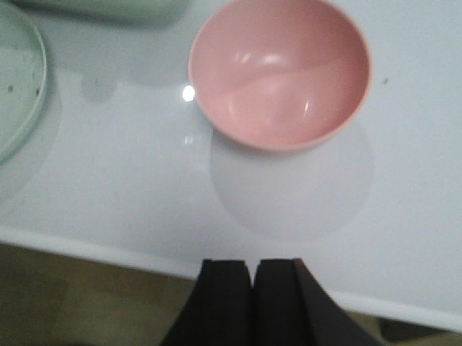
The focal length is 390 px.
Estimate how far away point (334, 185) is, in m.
0.323
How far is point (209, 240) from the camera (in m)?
0.307
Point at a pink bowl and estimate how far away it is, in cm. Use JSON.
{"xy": [281, 67], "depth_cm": 34.3}
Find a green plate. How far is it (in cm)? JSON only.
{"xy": [18, 55], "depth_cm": 35.9}
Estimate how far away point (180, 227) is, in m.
0.311
